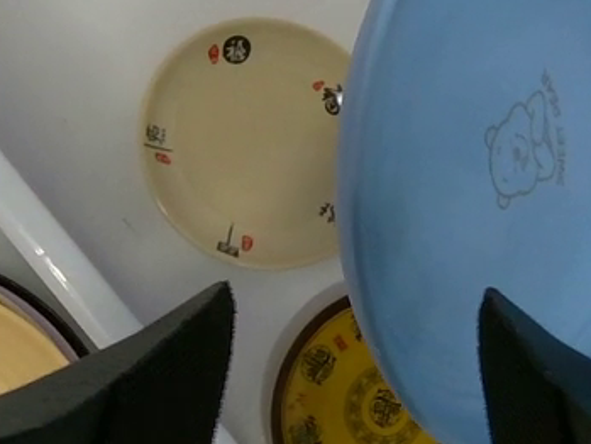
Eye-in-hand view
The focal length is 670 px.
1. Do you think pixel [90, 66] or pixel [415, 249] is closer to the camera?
pixel [415, 249]
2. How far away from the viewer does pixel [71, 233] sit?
38.3 centimeters
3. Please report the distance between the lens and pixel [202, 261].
39.8 centimeters
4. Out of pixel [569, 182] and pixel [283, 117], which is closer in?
pixel [569, 182]
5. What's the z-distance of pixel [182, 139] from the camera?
39.6 centimeters
